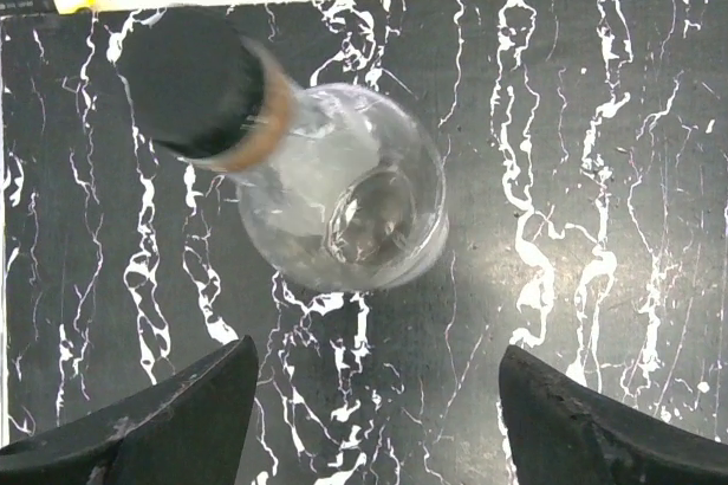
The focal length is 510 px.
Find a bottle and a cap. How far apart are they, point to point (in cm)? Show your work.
Bottle: at (253, 115), depth ~ 10.0 cm
Cap: at (190, 70), depth ~ 9.7 cm
Gap in the image plane ~ 1.4 cm
Depth gap = 10.0 - 9.7 = 0.3 cm
Total distance = sqrt(gap in the image plane**2 + depth gap**2) = sqrt(1.4**2 + 0.3**2) = 1.4 cm
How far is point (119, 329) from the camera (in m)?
0.377
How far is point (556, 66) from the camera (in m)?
0.330
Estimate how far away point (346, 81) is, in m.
0.348
